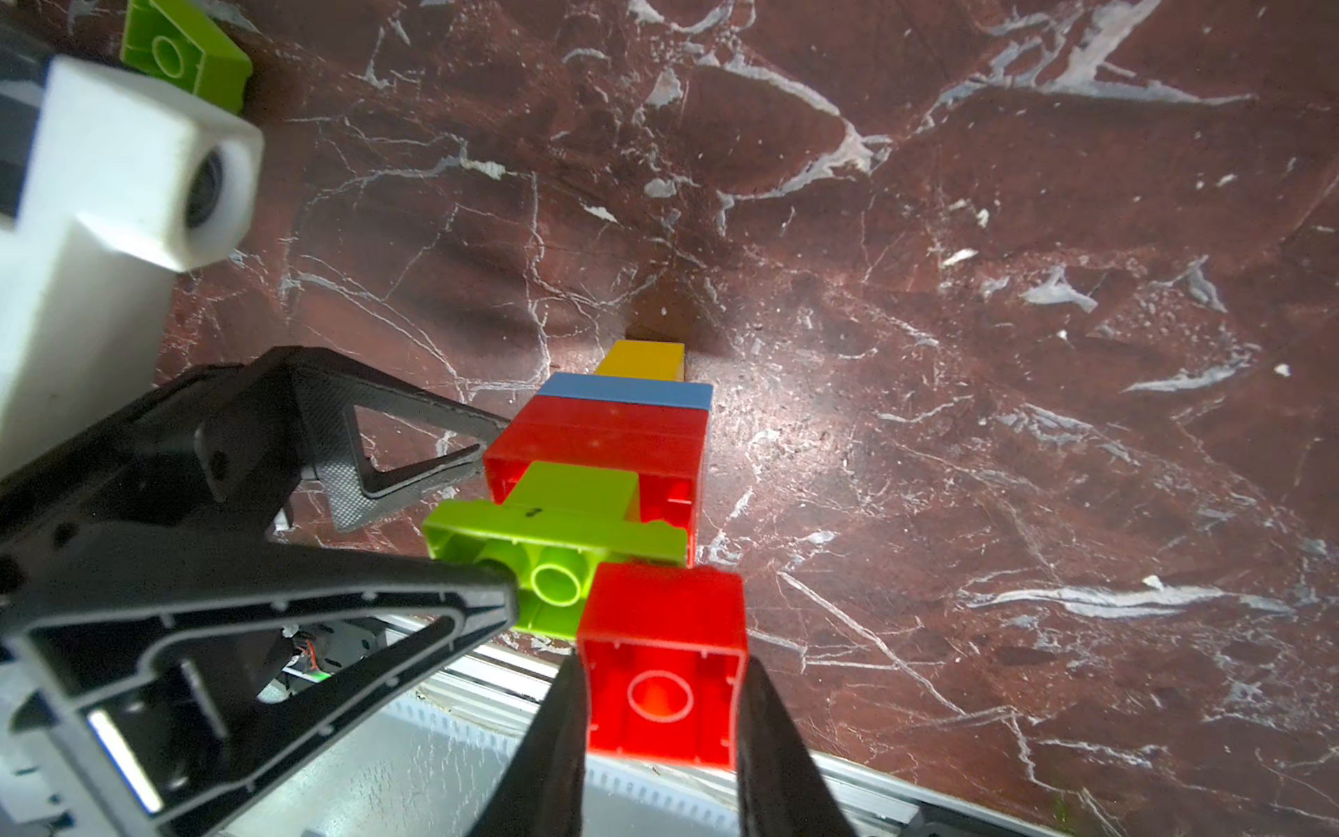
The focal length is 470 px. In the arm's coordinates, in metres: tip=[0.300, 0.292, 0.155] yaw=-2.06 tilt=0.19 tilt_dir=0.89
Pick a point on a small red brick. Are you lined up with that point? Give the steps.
Small red brick: at (662, 667)
Where the gripper would land: (662, 678)
Gap right in the image ≈ 0.000 m
Gap up in the image ≈ 0.004 m
Image right, in the arm's axes = (cos(yaw), sin(yaw)) = (cos(-2.06), sin(-2.06)) = (-0.470, -0.883)
Image up, in the arm's axes = (-sin(yaw), cos(yaw)) = (0.883, -0.470)
Move = gap right × image right + gap up × image up = 0.000 × (-0.470, -0.883) + 0.004 × (0.883, -0.470) = (0.004, -0.002) m
Goal = tip + move = (0.300, 0.292) + (0.004, -0.002) = (0.304, 0.290) m
Length of the move = √(0.004² + (-0.002)²) = 0.004 m
Lined up (within 0.02 m)? 0.004 < 0.02, so yes
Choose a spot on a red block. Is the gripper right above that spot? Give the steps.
Red block: at (607, 449)
Where the gripper would land: (662, 678)
Gap right in the image ≈ -0.027 m
Gap up in the image ≈ 0.017 m
Image right, in the arm's axes = (cos(yaw), sin(yaw)) = (cos(-2.06), sin(-2.06)) = (-0.470, -0.883)
Image up, in the arm's axes = (-sin(yaw), cos(yaw)) = (0.883, -0.470)
Move = gap right × image right + gap up × image up = -0.027 × (-0.470, -0.883) + 0.017 × (0.883, -0.470) = (0.028, 0.016) m
Goal = tip + move = (0.300, 0.292) + (0.028, 0.016) = (0.328, 0.308) m
Length of the move = √(0.028² + 0.016²) = 0.032 m
Lined up (within 0.02 m)? 0.032 ≥ 0.02, so no
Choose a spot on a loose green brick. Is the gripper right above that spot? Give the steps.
Loose green brick: at (180, 55)
Where the gripper would land: (662, 678)
Gap right in the image ≈ -0.220 m
Gap up in the image ≈ 0.129 m
Image right, in the arm's axes = (cos(yaw), sin(yaw)) = (cos(-2.06), sin(-2.06)) = (-0.470, -0.883)
Image up, in the arm's axes = (-sin(yaw), cos(yaw)) = (0.883, -0.470)
Move = gap right × image right + gap up × image up = -0.220 × (-0.470, -0.883) + 0.129 × (0.883, -0.470) = (0.217, 0.134) m
Goal = tip + move = (0.300, 0.292) + (0.217, 0.134) = (0.517, 0.426) m
Length of the move = √(0.217² + 0.134²) = 0.255 m
Lined up (within 0.02 m)? 0.255 ≥ 0.02, so no
